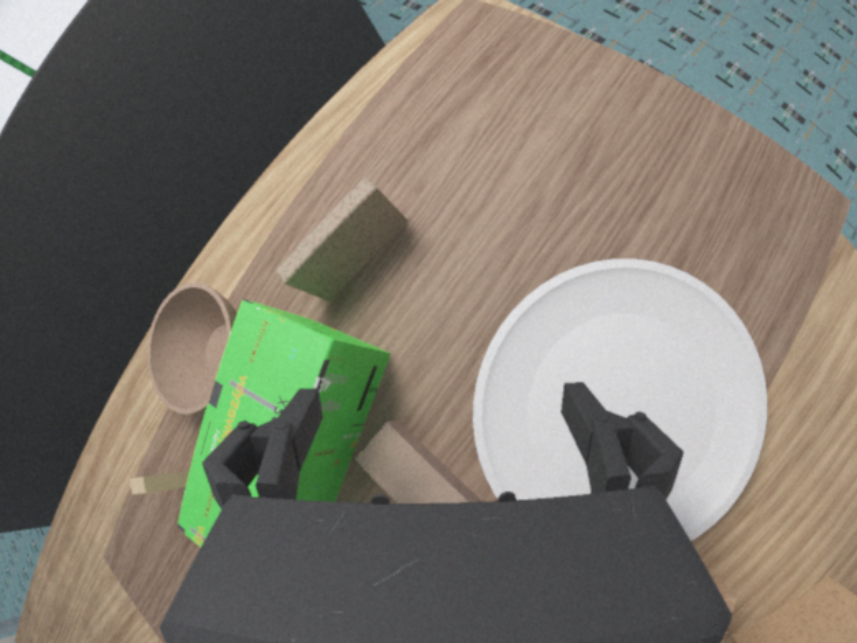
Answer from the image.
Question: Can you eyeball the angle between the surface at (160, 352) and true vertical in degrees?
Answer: approx. 15°

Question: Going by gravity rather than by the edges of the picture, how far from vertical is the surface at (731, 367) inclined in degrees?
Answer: approx. 72°

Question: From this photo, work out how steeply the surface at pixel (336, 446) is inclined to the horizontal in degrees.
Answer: approx. 90°

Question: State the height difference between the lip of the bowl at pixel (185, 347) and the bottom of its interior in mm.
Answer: approx. 40 millimetres

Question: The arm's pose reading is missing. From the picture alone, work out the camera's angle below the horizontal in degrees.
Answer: approx. 71°

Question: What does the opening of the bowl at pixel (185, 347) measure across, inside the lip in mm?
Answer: approx. 81 millimetres

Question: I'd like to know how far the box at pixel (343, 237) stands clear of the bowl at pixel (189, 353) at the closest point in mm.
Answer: approx. 47 millimetres

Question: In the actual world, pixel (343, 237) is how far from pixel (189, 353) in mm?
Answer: approx. 161 millimetres

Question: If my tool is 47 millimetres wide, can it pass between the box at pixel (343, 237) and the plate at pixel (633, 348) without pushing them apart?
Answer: yes

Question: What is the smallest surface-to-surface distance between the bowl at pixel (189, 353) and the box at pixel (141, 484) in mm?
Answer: approx. 52 millimetres

